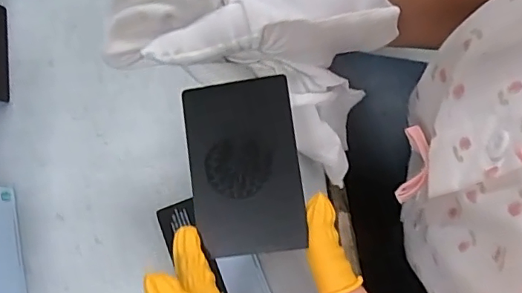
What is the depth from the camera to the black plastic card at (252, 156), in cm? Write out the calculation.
Opposite edges: (232, 82), (254, 255)
True size across the view: about 8.6 cm
Size in the image = sqrt((254 - 232)^2 + (255 - 82)^2) = 174 px
Focal length: about 490 px
Depth = focal length * true size / size in the image = 490 * 8.6 / 174 = 24.2 cm
